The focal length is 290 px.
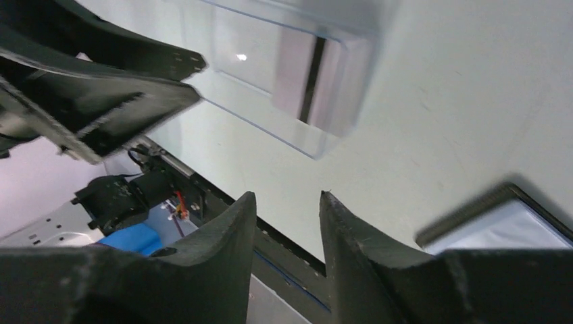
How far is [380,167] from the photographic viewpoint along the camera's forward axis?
0.905 ft

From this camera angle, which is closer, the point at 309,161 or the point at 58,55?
the point at 58,55

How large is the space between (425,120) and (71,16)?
0.273 metres

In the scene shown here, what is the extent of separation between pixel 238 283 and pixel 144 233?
76.1 cm

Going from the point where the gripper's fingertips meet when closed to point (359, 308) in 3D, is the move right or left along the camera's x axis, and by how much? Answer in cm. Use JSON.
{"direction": "right", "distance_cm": 1.7}

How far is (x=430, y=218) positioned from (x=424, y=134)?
0.081 m

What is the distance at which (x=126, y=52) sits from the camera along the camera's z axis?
0.219 m

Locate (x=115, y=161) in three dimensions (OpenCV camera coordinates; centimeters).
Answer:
(-42.5, -0.4, 70.5)

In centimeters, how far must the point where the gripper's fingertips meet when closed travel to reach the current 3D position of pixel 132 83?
12.2

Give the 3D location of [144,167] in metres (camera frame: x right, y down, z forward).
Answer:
(-0.285, 0.009, 0.574)

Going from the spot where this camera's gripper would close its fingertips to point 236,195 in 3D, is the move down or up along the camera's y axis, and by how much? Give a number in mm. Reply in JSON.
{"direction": "down", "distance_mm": 32}

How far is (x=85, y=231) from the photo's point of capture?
0.418m

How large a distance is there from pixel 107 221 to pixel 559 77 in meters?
0.528

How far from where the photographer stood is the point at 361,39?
0.783ft

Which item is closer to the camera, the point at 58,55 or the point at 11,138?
the point at 58,55

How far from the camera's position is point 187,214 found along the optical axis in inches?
22.26

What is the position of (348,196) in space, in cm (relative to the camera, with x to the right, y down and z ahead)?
(6.4, 3.6, 31.4)

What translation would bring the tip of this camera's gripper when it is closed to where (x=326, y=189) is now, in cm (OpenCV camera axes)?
(4.3, 1.2, 17.9)

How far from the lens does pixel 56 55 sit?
0.545 feet

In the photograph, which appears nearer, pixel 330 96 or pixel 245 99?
pixel 330 96

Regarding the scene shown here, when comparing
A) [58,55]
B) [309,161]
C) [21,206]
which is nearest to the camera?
[58,55]

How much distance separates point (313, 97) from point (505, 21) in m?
0.145

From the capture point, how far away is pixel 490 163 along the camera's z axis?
0.713 ft

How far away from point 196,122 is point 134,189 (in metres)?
0.174

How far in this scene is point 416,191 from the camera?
0.863 ft

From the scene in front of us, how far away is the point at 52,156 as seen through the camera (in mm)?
664

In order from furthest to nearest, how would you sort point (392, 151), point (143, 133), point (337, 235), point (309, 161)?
point (309, 161) → point (392, 151) → point (143, 133) → point (337, 235)
